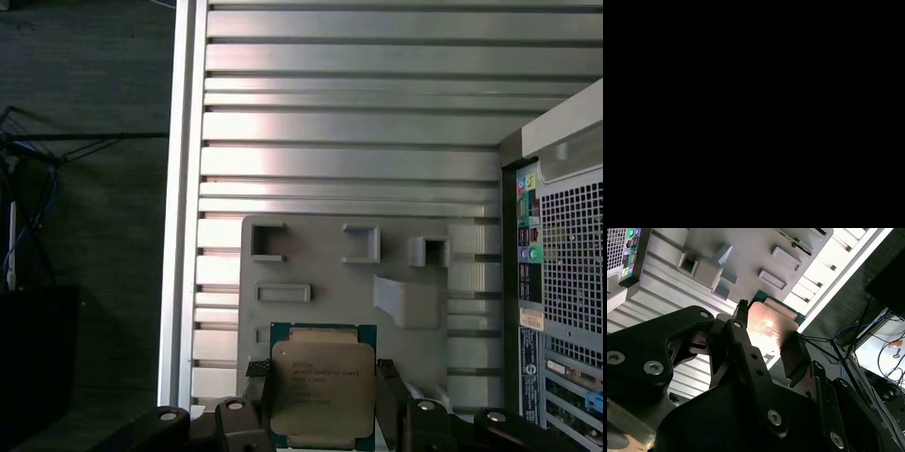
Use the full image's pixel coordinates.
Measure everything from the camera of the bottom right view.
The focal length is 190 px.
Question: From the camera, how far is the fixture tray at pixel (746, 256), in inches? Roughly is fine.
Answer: roughly 13in

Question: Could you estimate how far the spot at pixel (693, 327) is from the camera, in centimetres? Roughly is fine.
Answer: roughly 9cm

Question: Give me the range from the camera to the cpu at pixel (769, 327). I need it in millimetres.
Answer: roughly 148mm

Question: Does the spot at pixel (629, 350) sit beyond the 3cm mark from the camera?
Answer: yes

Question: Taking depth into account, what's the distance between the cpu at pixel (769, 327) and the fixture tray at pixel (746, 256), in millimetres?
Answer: roughly 242mm

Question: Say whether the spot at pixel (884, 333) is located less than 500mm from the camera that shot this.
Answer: no

